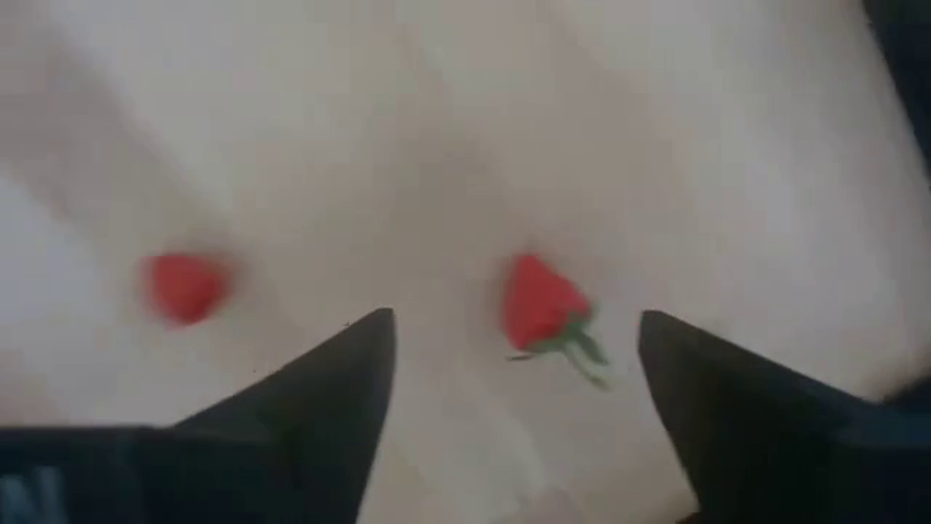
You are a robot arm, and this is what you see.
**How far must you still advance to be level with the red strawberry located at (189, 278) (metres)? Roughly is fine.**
0.05 metres

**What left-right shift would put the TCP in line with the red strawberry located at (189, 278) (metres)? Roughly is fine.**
Left: 0.10 metres

